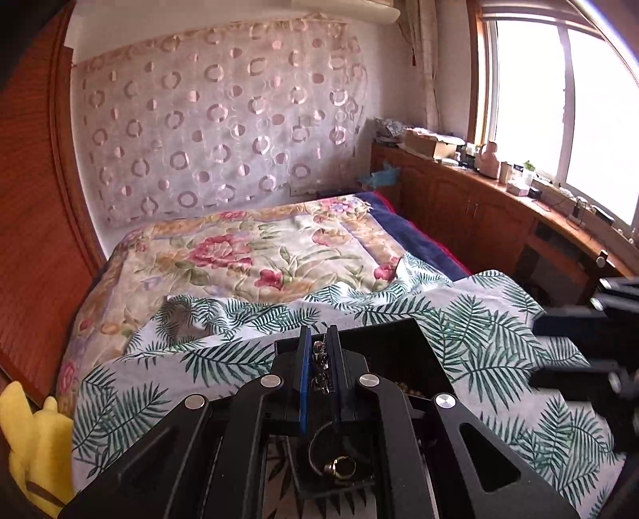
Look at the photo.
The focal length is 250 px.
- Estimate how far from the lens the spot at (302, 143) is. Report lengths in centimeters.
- 177.0 centimeters
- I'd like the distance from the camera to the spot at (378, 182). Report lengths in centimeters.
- 167.8 centimeters
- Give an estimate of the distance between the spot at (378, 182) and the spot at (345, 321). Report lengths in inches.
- 63.5 inches
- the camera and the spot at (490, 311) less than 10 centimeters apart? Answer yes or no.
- No
